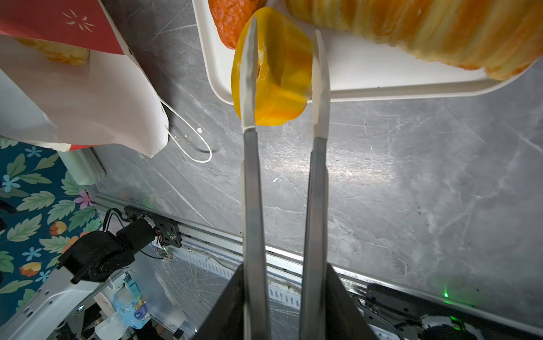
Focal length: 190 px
does the camera sit more than 6.3 centimeters from the long twisted stick located at (411, 26)
Yes or no?
Yes
In this picture, how far from the camera is the surface at (158, 316)? I need it in cm. Digits only.
77.0
Say the depth of the surface at (95, 40). I need it in cm. Digits only.
23.4
Can you tell if the surface at (333, 197) is closer to the camera than the surface at (150, 215)? Yes or no?
Yes
how far is it the surface at (333, 197) to the long twisted stick located at (411, 26)
I need it in cm. Digits only.
18.0
quick check: the surface at (317, 255) or the surface at (66, 213) closer to cam?
surface at (317, 255)
